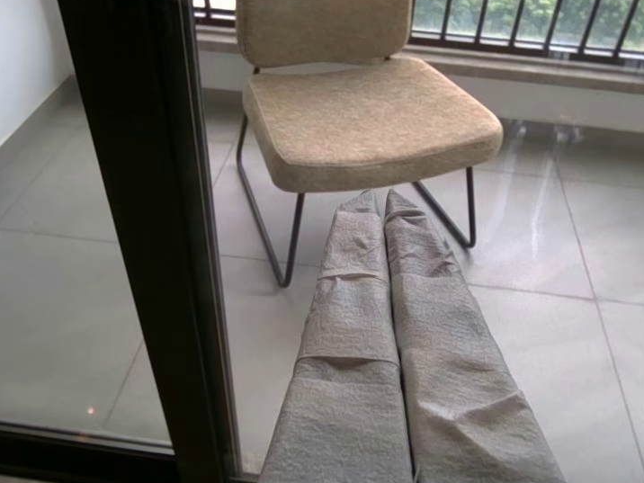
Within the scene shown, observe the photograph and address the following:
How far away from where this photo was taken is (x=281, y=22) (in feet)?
5.36

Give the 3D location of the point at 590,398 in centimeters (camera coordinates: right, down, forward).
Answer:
(63.6, 37.3, 135.2)

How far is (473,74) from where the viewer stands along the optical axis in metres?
2.02

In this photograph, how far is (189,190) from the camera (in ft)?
2.10

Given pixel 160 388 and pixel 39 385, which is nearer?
pixel 160 388

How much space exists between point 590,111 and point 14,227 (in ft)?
6.29

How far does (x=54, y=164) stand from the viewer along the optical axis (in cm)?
192.7

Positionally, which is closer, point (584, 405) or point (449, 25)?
point (584, 405)

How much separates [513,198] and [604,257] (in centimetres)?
34.1

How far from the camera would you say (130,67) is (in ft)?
1.74

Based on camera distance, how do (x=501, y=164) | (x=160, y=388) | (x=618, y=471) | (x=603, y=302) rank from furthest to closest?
1. (x=501, y=164)
2. (x=603, y=302)
3. (x=618, y=471)
4. (x=160, y=388)

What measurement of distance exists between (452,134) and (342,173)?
315 mm

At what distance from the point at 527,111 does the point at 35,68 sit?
5.551 ft

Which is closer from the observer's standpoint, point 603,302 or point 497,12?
point 603,302

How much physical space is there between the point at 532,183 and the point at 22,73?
170.7 centimetres

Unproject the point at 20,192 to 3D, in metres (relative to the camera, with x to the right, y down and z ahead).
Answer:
(-0.945, -0.151, 1.849)

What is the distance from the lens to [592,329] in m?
1.50

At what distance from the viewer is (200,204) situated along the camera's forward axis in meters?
0.66

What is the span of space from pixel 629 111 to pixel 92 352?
1.88 meters

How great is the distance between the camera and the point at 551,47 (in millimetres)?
2044

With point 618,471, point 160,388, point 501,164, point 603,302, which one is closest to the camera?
point 160,388

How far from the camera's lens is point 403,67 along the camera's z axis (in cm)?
175.2

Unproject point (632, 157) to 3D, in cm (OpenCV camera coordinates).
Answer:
(109.9, -29.1, 203.3)
